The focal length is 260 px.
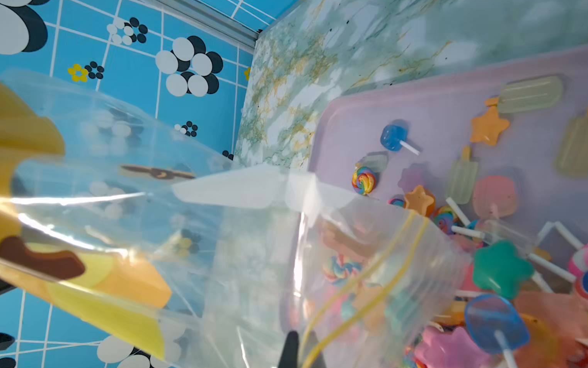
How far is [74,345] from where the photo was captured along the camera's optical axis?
0.594m

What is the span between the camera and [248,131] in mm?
566

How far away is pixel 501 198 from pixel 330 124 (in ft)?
0.628

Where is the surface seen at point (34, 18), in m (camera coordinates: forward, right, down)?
(0.487, -0.476, -0.281)

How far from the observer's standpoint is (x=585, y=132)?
0.131 meters

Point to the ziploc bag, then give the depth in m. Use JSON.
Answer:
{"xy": [228, 252], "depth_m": 0.107}

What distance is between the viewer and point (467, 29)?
0.197 metres

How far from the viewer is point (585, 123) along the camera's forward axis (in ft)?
0.433

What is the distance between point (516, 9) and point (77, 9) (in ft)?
2.265

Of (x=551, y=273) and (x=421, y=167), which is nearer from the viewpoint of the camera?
(x=551, y=273)

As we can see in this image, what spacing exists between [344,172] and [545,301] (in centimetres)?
18.1

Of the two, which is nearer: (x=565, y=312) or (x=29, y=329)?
(x=565, y=312)

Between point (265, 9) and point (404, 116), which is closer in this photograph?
point (404, 116)

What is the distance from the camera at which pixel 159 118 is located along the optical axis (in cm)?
61.9

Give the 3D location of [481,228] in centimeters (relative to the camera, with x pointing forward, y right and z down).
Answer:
(15.4, 11.2, 2.5)

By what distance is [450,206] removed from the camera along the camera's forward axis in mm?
174

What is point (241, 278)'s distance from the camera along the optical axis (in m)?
0.105

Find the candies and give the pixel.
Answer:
[501,268]

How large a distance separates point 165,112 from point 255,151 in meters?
0.277

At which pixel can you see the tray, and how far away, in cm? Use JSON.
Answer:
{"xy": [429, 103], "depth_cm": 20.8}
